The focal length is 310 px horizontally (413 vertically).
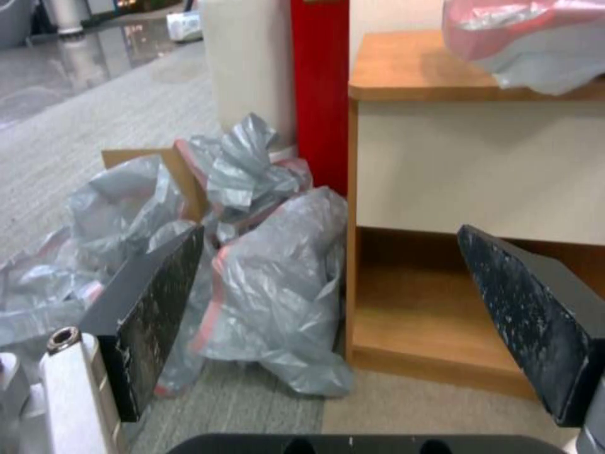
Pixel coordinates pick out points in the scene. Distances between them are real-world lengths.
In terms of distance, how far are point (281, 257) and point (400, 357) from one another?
0.856ft

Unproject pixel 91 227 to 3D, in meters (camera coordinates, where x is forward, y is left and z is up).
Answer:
(0.722, 0.498, -0.004)

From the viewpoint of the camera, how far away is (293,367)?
0.55 metres

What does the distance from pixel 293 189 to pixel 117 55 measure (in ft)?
11.62

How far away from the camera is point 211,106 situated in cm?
194.0

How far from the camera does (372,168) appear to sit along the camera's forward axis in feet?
1.41

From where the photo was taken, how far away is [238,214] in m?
0.80

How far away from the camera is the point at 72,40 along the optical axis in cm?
443.4

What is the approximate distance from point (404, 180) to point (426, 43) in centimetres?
21.7

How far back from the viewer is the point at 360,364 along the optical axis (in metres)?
0.61

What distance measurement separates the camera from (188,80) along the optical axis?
96.37 inches

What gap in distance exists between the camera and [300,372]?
556mm

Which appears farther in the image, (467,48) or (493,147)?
(493,147)

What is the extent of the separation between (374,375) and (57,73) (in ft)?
12.13

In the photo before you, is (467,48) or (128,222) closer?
(467,48)

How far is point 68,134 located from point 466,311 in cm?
209.4

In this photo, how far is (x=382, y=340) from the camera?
1.923 feet

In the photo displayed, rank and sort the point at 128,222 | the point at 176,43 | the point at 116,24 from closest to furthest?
the point at 128,222 → the point at 176,43 → the point at 116,24

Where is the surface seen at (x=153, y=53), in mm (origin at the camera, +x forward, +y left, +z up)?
(3404, 1651, 1427)

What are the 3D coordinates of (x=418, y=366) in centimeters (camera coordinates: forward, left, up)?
(57.4, -21.6, -19.8)

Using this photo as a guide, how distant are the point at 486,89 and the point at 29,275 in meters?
0.99

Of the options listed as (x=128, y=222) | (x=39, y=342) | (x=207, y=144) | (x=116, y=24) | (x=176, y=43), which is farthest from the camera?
(x=116, y=24)

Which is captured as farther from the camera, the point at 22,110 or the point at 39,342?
the point at 22,110
